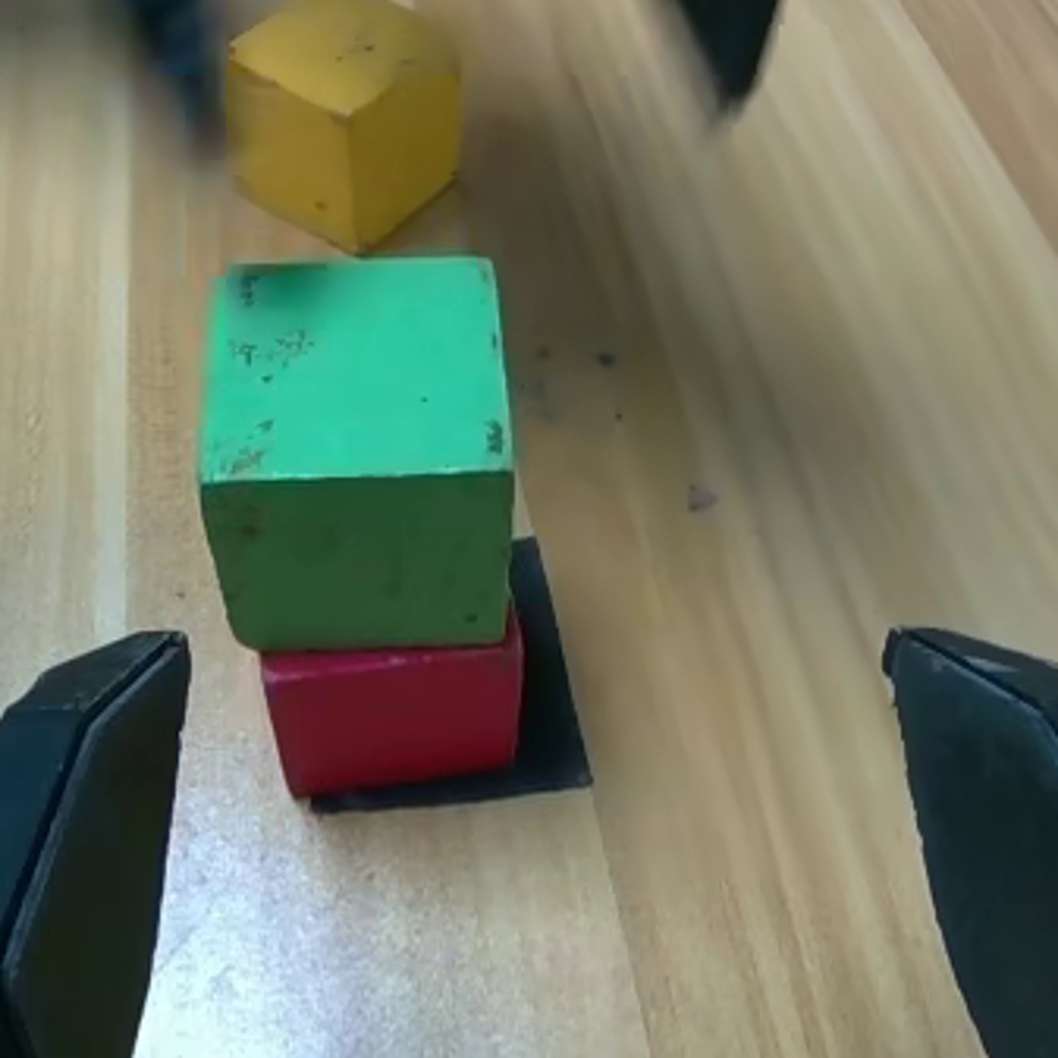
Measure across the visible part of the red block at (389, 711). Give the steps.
True size ≈ 3.9 cm
Opposite edges: (275, 732), (522, 687)
Apparent size = sqrt((522 - 275)^2 + (732 - 687)^2) = 251 px
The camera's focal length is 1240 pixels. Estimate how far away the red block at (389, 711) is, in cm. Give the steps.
Distance = focal length * true size / apparent size = 1240 * 3.9 / 251 = 19.3 cm
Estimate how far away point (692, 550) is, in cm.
23.9
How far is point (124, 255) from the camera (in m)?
0.287
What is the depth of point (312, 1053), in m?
0.186
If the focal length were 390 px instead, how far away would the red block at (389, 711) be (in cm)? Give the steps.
Distance = focal length * true size / apparent size = 390 * 3.9 / 251 = 6.1 cm
